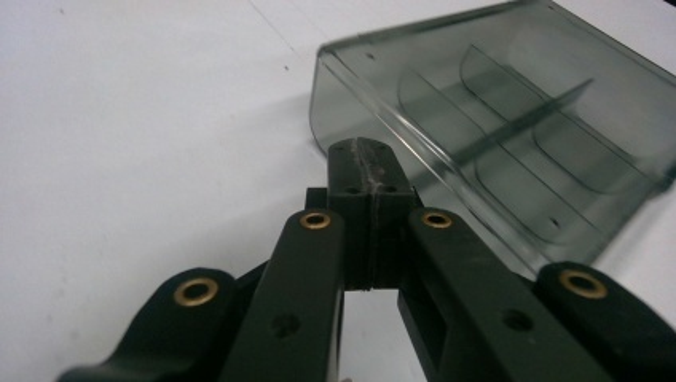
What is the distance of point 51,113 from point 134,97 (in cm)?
3.4

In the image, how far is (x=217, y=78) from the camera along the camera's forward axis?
0.190m

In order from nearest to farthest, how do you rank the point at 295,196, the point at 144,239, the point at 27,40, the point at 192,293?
the point at 192,293
the point at 144,239
the point at 295,196
the point at 27,40

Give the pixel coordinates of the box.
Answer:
(510, 128)

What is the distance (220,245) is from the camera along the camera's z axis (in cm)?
13.4

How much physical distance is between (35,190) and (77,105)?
4.8cm

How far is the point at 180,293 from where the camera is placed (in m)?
0.061

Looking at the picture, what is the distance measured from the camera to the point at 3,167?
134 millimetres

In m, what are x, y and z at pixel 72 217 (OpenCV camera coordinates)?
(-0.099, 0.010, 0.128)

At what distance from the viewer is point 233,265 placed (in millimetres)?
131

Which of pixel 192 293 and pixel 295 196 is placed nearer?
pixel 192 293

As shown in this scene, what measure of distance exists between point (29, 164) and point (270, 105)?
0.346ft

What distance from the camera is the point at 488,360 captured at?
4.7 centimetres

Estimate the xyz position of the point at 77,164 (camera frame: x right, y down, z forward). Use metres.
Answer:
(-0.107, -0.011, 0.141)

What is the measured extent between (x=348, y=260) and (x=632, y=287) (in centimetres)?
16.2

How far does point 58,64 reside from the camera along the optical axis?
0.171 meters

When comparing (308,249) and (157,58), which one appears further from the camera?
(157,58)

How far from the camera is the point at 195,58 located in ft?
0.644
